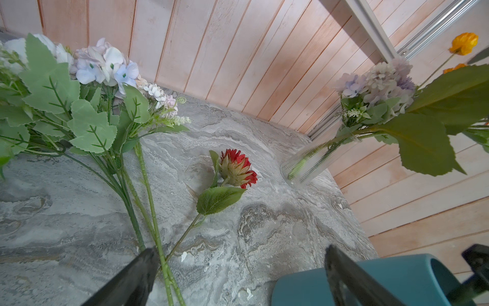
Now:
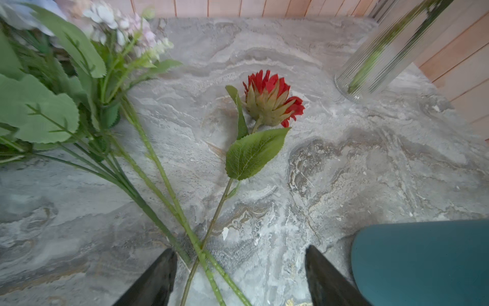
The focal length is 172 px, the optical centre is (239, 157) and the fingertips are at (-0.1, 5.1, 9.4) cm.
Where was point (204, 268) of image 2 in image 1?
[163, 279]
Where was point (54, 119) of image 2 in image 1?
[100, 138]
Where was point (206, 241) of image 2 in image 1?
[168, 259]
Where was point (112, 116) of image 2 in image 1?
[129, 146]
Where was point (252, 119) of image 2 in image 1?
[221, 177]
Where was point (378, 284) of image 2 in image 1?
out of view
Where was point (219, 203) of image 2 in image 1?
[185, 231]
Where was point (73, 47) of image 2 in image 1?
[133, 104]
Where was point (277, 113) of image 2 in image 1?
[240, 177]
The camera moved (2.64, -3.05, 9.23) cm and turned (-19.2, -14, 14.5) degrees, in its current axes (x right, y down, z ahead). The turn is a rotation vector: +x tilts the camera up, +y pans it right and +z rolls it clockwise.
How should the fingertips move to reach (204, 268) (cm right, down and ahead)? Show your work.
Same point in image 1: (163, 279)
Lens distortion: small
Corrected for the turn = (163, 279) rotated by (19.2, 14, -14.5) degrees = (236, 210)
Parallax in y = 210 − 268 = -58 px
Pixels from centre = 210 − 157 = 53 px
Depth = (focal length × move down − pixels from centre × move ahead) / parallax = (172 × (-3.05) − 53 × 9.23) / (-58) = (-524.6 − 489.19) / (-58) = -1013.79 / (-58) = 17.5 cm
Right of the camera ≈ -3.6 cm
Down from the camera ≈ 10.6 cm
Offset = (right, down, depth) − fingertips = (-3.6, 10.6, 17.5) − (-0.1, 5.1, 9.4) = (-3.5, 5.5, 8.1) cm
Between the fingers? no
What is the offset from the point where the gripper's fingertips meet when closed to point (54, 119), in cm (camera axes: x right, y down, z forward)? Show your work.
Same point in image 1: (100, 138)
Lens distortion: small
Corrected for the turn = (100, 138) rotated by (19.2, 14, -14.5) degrees = (146, 112)
Parallax in x = 146 − 54 = 92 px
Pixels from centre = 146 − 239 = -93 px
Depth = (focal length × move right − pixels from centre × move ahead) / parallax = (172 × 2.64 − (-93) × 9.23) / 92 = (454.08 − (-858.39)) / 92 = 1312.47 / 92 = 14.3 cm
Right of the camera ≈ -15.5 cm
Down from the camera ≈ -3.0 cm
Offset = (right, down, depth) − fingertips = (-15.5, -3.0, 14.3) − (-0.1, 5.1, 9.4) = (-15.4, -8.1, 4.9) cm
Between the fingers? no
